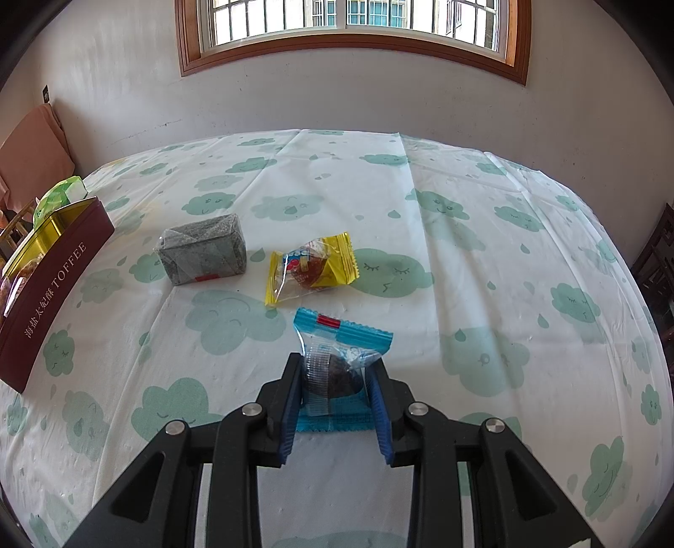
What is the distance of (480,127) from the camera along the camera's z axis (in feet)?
2.582

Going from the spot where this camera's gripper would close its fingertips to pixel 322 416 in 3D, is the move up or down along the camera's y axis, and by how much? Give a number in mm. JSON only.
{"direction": "down", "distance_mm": 19}

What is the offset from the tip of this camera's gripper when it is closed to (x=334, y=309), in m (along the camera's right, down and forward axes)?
(0.001, -0.026, 0.024)

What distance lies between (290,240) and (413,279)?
97mm

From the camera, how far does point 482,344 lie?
134 millimetres

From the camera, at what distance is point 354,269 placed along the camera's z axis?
149mm

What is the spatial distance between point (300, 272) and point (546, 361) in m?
0.171

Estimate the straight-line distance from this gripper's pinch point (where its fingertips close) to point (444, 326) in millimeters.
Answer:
69

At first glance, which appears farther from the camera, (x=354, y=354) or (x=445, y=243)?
(x=445, y=243)

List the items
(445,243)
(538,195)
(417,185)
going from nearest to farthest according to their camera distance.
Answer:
(445,243)
(417,185)
(538,195)

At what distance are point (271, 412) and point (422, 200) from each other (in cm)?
23.3

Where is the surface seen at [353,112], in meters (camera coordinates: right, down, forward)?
(0.090, -0.735, 0.880)

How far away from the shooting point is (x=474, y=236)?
20.1 cm

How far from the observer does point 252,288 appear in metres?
0.165

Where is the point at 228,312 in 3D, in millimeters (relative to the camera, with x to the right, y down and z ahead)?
(-64, 13, 153)

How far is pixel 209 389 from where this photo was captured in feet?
0.393

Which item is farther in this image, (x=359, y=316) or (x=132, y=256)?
(x=132, y=256)

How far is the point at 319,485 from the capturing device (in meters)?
0.091

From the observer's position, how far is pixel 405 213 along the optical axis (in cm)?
22.1

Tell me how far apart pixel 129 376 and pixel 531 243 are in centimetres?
35.3

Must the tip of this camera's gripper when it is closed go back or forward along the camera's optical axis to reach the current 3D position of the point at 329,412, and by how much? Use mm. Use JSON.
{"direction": "back", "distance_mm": 26}

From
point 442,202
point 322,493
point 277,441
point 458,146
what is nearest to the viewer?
point 277,441

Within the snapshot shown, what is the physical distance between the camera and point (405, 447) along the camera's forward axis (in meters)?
0.064

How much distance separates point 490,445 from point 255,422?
0.071m

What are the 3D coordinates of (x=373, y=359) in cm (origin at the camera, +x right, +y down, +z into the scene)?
(1.8, 2.9, 10.6)

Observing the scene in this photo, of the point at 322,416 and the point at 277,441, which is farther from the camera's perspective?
the point at 322,416

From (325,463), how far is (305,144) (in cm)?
39.8
